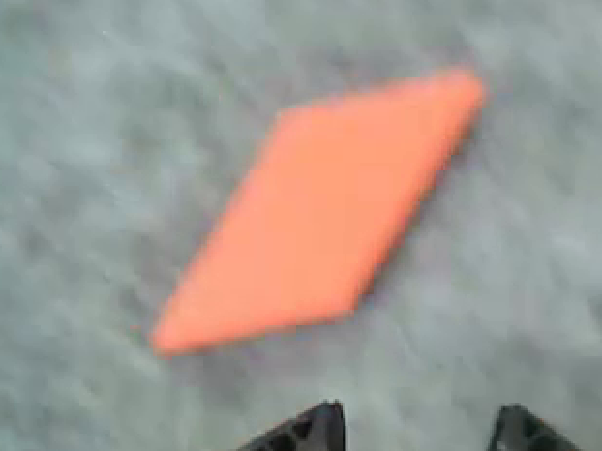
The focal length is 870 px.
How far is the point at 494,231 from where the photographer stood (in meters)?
0.159

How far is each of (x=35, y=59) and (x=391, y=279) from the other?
7.9 centimetres

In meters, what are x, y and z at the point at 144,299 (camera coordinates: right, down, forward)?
(-0.029, 0.014, 0.168)

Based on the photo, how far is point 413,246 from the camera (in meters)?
0.161

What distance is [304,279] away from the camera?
0.532 feet

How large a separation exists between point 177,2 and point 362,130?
43 millimetres

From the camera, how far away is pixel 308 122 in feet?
0.542

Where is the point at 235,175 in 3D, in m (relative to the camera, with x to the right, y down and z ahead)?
(-0.012, -0.009, 0.167)

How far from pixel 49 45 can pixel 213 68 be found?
0.103 feet

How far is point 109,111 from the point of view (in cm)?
17.2

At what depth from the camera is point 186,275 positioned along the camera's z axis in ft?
0.549

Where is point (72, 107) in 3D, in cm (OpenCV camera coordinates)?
(-4.2, -2.2, 17.3)

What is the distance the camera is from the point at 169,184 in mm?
169

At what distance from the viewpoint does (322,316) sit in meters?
0.162

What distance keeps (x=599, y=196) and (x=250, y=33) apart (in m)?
0.072

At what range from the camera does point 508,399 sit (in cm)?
15.7

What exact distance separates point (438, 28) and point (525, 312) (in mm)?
55
